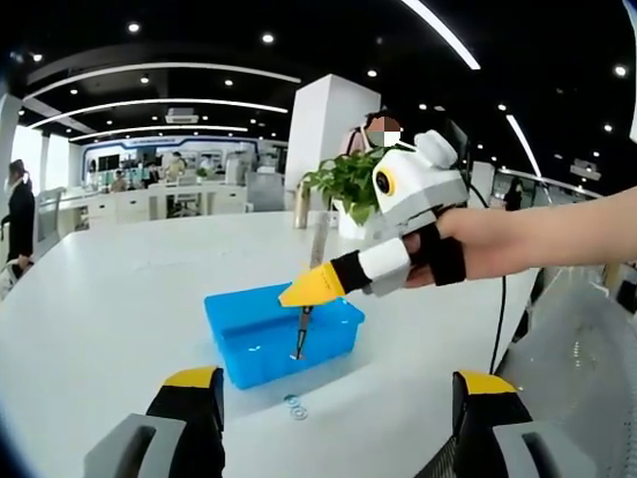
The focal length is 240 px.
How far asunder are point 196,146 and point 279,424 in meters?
5.370

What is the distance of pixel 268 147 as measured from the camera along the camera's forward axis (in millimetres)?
4810

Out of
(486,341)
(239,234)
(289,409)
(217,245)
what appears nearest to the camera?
(289,409)

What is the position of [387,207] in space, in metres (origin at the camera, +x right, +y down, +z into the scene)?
(0.067, -0.032, 0.230)

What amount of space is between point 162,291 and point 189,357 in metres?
0.197

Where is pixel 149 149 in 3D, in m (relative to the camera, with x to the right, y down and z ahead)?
(-3.475, -1.860, 3.839)

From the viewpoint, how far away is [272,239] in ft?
2.486

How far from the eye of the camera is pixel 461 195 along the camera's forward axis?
0.596ft

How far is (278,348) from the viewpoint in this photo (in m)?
0.212

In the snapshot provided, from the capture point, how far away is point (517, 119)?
2.480 m

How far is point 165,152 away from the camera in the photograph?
4.055 meters

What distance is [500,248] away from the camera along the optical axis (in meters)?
0.164

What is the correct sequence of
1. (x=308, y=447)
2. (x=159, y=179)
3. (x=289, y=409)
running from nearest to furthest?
1. (x=308, y=447)
2. (x=289, y=409)
3. (x=159, y=179)

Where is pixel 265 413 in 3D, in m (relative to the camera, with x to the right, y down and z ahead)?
(-0.054, 0.162, 0.182)

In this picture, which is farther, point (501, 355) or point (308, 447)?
point (501, 355)

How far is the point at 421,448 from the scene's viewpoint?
0.140 meters

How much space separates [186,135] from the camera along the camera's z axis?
4268 mm

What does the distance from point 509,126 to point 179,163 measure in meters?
6.098

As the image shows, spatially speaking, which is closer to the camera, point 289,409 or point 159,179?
point 289,409

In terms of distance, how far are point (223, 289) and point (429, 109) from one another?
13.574 ft

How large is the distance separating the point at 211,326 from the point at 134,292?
26.3 centimetres

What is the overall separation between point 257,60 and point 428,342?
11.686ft
